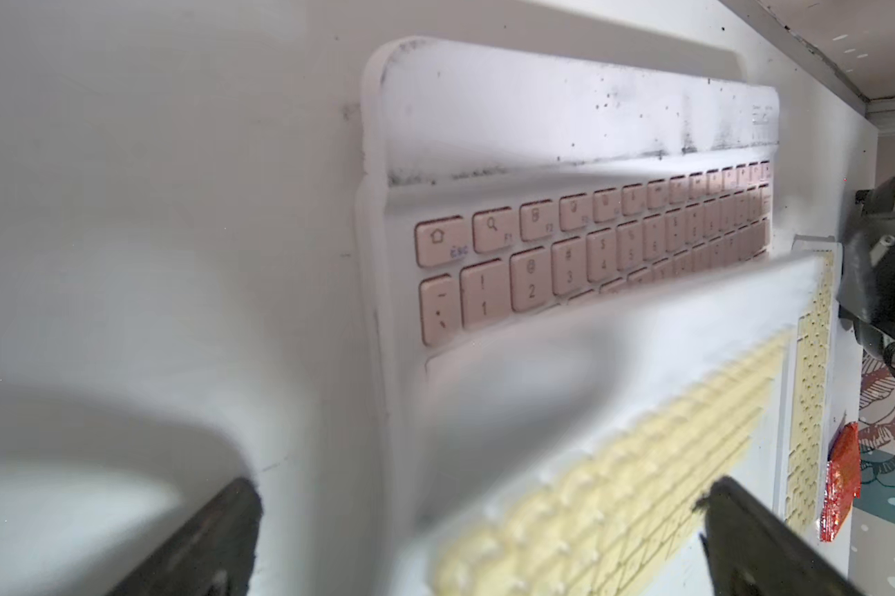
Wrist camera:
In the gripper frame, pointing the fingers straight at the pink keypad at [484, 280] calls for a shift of 0.1 cm right and 2.7 cm up.
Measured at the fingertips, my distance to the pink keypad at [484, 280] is 4.5 cm.
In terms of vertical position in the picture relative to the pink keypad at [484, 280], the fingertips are further down.
